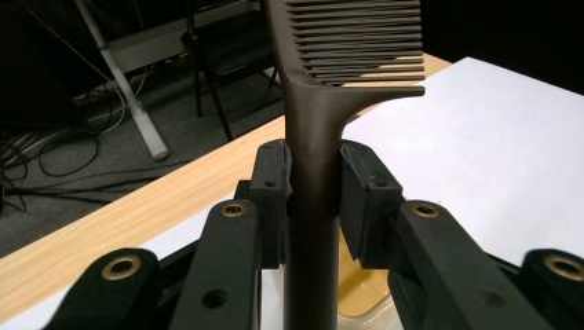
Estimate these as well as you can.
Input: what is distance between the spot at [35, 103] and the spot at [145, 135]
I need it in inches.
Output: 17.7 inches
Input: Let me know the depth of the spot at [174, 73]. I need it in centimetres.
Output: 188.5 centimetres
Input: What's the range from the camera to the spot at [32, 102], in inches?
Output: 50.1 inches
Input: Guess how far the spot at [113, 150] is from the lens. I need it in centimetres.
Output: 142.1 centimetres
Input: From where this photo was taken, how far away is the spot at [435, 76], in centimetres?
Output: 45.7 centimetres
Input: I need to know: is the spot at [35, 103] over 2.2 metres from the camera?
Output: no
